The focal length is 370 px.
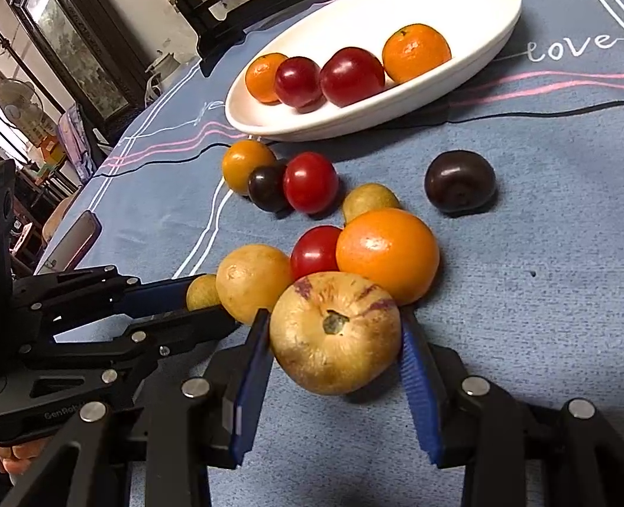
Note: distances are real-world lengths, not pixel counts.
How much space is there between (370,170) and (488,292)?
101 millimetres

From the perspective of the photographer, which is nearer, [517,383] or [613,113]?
[517,383]

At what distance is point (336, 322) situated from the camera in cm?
10.3

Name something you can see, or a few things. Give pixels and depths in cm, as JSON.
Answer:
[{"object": "red tomato", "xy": [316, 252], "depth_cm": 15.3}, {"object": "pale streaked fruit", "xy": [336, 331], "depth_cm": 10.2}]

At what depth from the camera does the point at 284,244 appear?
202mm

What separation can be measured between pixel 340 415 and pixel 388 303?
0.05 metres

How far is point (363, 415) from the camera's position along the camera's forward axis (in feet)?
0.40

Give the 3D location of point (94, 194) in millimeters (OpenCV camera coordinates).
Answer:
(-319, -79, 457)

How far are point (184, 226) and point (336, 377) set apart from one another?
0.680ft

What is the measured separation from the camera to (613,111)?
0.12 metres

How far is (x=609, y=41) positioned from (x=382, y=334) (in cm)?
22.8

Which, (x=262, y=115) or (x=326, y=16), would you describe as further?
(x=326, y=16)

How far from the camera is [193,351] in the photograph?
0.18 m

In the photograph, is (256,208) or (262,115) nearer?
(256,208)

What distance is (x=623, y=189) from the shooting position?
10.6cm

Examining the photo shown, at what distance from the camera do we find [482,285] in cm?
12.5

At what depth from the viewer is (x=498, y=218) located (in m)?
0.14

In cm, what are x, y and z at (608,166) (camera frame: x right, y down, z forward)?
(12.7, -3.5, 11.4)
